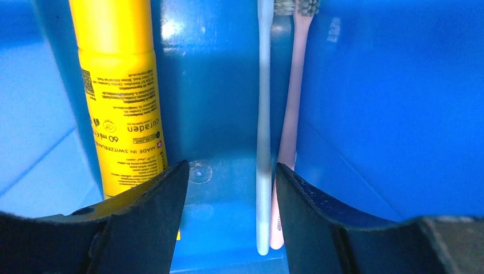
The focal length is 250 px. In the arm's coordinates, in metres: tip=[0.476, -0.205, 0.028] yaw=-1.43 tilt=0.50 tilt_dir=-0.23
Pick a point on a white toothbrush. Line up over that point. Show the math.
White toothbrush: pixel (264, 131)
Going straight down, the gripper lands at: (229, 161)
Gap right in the image ≈ 0.019 m
Gap up in the image ≈ 0.022 m
Image right, in the arm's axes = (cos(yaw), sin(yaw)) = (cos(-1.43), sin(-1.43)) = (0.140, -0.990)
Image up, in the arm's axes = (-sin(yaw), cos(yaw)) = (0.990, 0.140)
Move = gap right × image right + gap up × image up = 0.019 × (0.140, -0.990) + 0.022 × (0.990, 0.140) = (0.024, -0.016) m
New position = tip + move = (0.476, -0.205) + (0.024, -0.016) = (0.500, -0.221) m
Distance to move = √(0.024² + (-0.016)²) = 0.029 m
Lined up before the move (within 0.02 m)? 0.029 ≥ 0.02, so no
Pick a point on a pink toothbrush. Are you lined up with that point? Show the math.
Pink toothbrush: pixel (291, 117)
Going straight down, the gripper lands at: (229, 161)
Gap right in the image ≈ 0.036 m
Gap up in the image ≈ 0.028 m
Image right, in the arm's axes = (cos(yaw), sin(yaw)) = (cos(-1.43), sin(-1.43)) = (0.140, -0.990)
Image up, in the arm's axes = (-sin(yaw), cos(yaw)) = (0.990, 0.140)
Move = gap right × image right + gap up × image up = 0.036 × (0.140, -0.990) + 0.028 × (0.990, 0.140) = (0.033, -0.032) m
New position = tip + move = (0.476, -0.205) + (0.033, -0.032) = (0.509, -0.237) m
Distance to move = √(0.033² + (-0.032)²) = 0.046 m
Lined up (within 0.02 m)? 0.046 ≥ 0.02, so no
